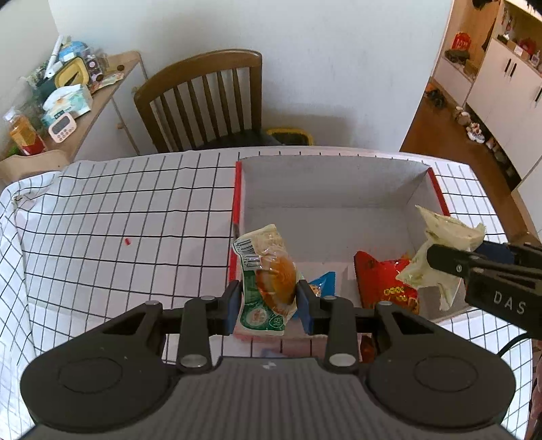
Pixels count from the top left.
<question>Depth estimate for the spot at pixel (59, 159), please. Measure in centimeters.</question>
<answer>43.8 cm.</answer>
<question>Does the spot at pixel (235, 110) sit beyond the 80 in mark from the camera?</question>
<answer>Nope.</answer>
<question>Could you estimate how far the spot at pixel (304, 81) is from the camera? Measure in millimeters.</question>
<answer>954 mm.</answer>
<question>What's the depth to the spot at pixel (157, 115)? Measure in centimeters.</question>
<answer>72.7 cm.</answer>
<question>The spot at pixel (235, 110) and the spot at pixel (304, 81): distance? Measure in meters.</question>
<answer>0.335 m.</answer>
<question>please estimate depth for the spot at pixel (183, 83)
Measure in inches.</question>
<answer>28.6 in.</answer>
